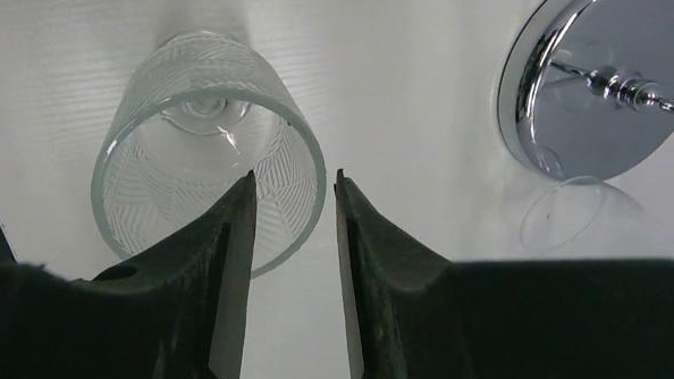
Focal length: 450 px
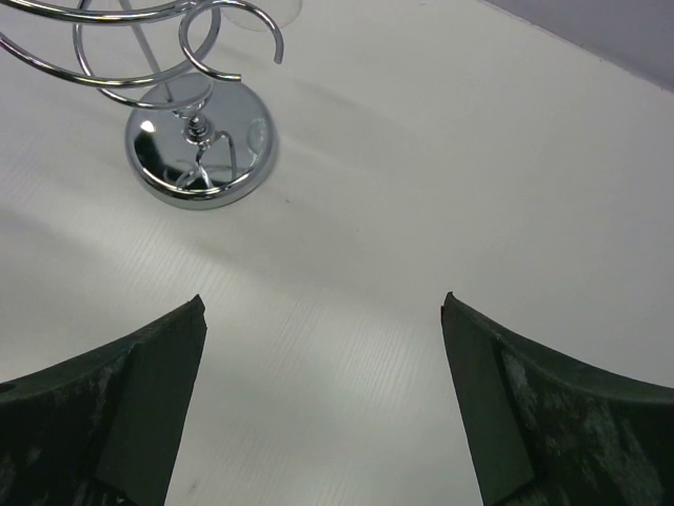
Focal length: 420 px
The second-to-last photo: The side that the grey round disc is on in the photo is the right.
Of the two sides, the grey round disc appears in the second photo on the left.
